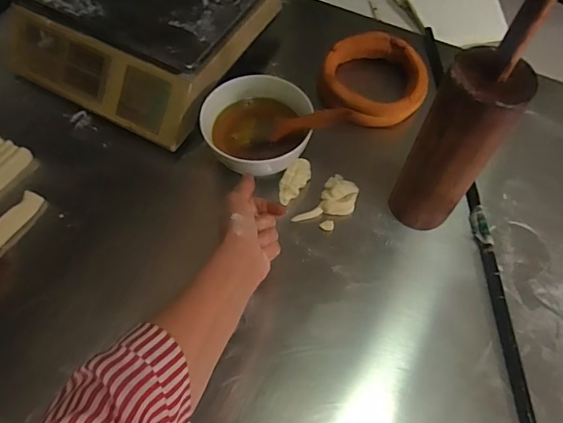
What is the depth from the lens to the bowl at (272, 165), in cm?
60.9
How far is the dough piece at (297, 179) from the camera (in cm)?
60.7
